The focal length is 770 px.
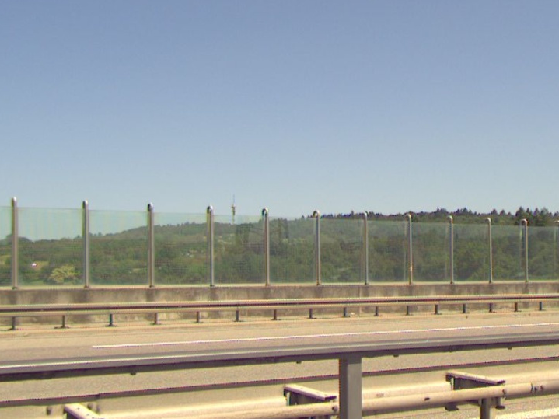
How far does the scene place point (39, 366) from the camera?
1209 centimetres

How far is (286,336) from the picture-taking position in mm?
16776

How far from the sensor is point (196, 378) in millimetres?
10182

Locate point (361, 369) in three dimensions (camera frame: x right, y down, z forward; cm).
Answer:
(119, 221, 1087)

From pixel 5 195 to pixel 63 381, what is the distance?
13185 mm

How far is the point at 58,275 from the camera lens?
22.8 m

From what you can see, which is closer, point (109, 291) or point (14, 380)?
point (14, 380)

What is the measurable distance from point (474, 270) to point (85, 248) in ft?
51.2

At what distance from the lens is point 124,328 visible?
20.5 metres

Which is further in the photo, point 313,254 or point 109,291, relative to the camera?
point 313,254

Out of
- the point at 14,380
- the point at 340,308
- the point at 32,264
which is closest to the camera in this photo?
the point at 14,380

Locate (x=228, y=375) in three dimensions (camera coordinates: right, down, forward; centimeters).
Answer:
(-69, 220, 1054)

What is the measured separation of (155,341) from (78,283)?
7.40 m

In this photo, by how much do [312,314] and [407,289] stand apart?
14.1 feet

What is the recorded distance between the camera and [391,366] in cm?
1106

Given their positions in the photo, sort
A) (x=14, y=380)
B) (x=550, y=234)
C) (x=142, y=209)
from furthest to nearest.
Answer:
(x=550, y=234), (x=142, y=209), (x=14, y=380)

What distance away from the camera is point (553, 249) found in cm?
3223

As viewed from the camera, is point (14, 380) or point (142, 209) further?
point (142, 209)

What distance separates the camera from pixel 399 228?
93.9 feet

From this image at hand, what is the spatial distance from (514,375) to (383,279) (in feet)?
73.6

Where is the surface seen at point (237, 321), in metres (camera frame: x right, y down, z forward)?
(-1.25, 3.23, 22.92)

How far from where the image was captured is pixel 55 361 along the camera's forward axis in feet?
41.2

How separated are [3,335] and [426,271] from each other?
16066 millimetres
